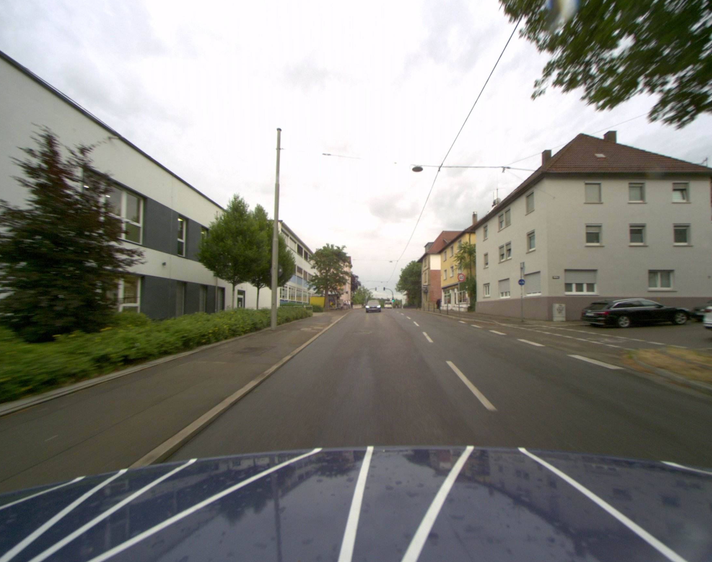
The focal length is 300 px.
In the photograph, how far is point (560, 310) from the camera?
17.6 metres

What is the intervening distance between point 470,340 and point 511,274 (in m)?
15.4

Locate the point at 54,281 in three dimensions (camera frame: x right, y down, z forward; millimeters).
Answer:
(-7588, 55, 7899)

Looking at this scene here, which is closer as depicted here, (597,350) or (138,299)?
(597,350)

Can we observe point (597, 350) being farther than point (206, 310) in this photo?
No

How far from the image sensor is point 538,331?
44.9 feet

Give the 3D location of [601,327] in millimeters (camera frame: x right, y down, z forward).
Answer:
(13573, 2560, 15429)

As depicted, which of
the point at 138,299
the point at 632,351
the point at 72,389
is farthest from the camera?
the point at 138,299

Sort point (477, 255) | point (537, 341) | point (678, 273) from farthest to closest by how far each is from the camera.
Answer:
point (477, 255) > point (678, 273) > point (537, 341)

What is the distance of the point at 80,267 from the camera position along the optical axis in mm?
8329

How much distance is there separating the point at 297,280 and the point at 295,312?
2421 cm

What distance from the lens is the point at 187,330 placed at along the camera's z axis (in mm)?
8370

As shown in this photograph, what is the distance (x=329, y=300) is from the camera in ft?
144

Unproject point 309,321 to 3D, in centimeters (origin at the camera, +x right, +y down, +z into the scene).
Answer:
(-308, 279, 2012)

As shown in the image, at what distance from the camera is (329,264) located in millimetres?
42879

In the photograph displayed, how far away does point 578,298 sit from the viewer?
17.9 meters

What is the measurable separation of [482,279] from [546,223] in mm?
11379

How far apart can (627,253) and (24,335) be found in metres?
27.4

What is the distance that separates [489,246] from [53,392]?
29.5m

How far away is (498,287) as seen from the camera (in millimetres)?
25698

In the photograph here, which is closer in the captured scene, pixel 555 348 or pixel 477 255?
pixel 555 348

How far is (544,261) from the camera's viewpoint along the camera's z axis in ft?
61.7

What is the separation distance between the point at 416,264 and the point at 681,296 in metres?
53.3
